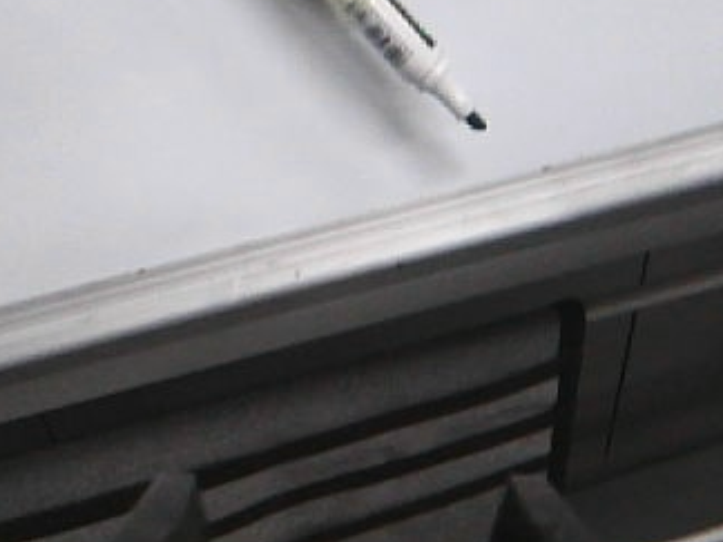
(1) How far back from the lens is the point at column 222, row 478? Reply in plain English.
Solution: The point at column 222, row 478 sits about 46.9 cm away.
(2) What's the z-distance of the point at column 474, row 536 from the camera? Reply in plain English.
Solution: It's roughly 57.5 cm from the lens.
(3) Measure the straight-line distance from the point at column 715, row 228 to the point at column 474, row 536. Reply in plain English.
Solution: My estimate is 22.2 cm.
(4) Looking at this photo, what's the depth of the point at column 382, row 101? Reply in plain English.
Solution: Maybe 34.9 cm.
